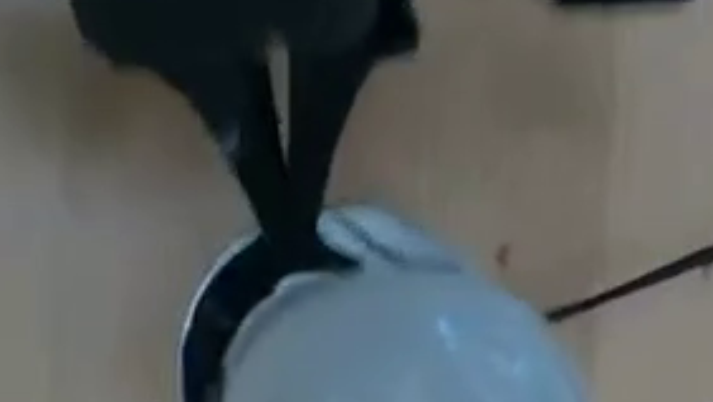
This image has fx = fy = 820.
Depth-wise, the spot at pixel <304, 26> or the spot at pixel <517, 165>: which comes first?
The spot at pixel <304, 26>
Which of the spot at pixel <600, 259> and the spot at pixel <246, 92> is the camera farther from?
The spot at pixel <600, 259>
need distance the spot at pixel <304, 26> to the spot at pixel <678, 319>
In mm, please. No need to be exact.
195 mm
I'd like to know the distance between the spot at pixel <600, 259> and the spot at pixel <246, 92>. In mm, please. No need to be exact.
139 mm
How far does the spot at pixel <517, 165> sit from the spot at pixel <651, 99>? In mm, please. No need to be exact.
52 mm
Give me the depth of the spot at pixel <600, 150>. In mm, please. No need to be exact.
278 mm
